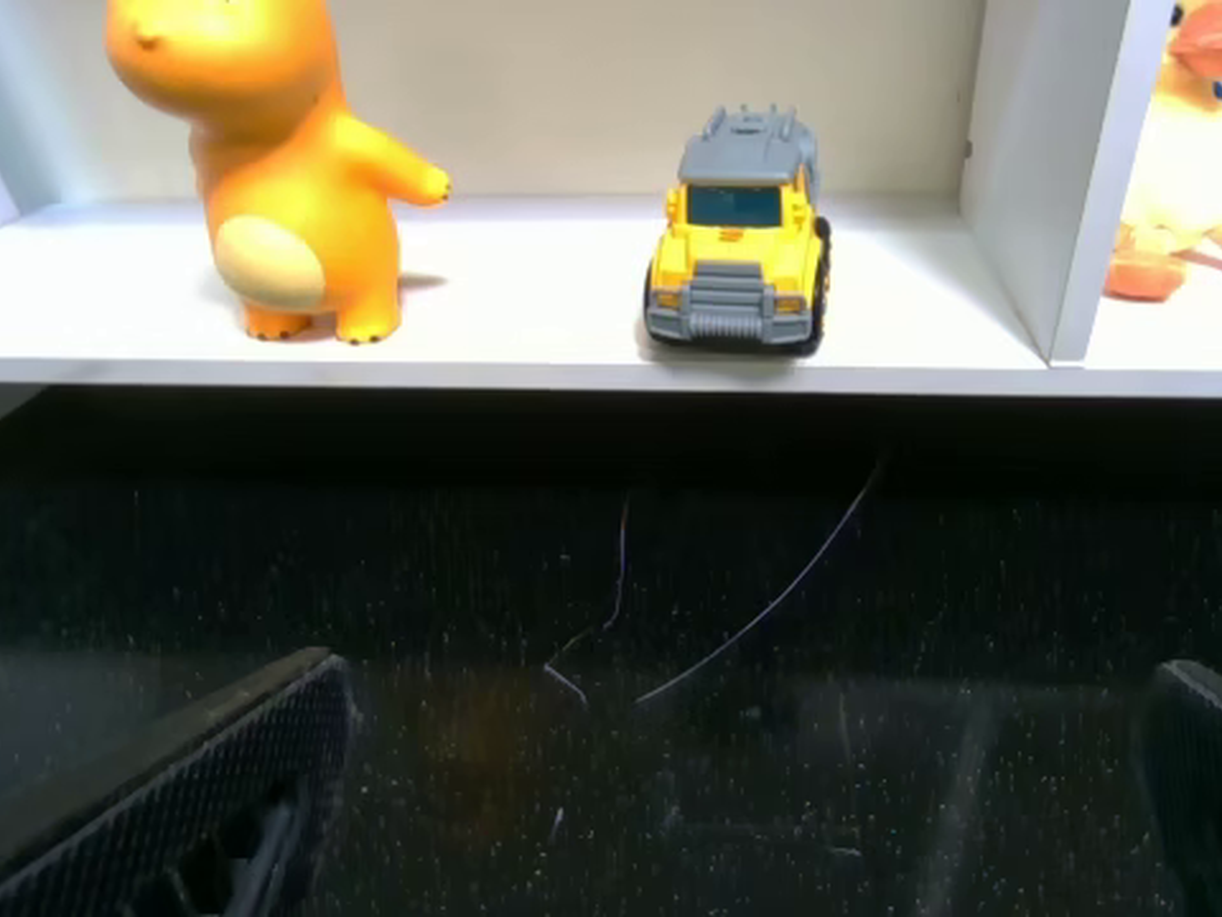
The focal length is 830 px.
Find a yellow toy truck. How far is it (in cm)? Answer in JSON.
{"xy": [739, 278], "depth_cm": 25.6}
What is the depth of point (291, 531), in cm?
37.8
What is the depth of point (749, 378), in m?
0.288
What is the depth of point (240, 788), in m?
0.079
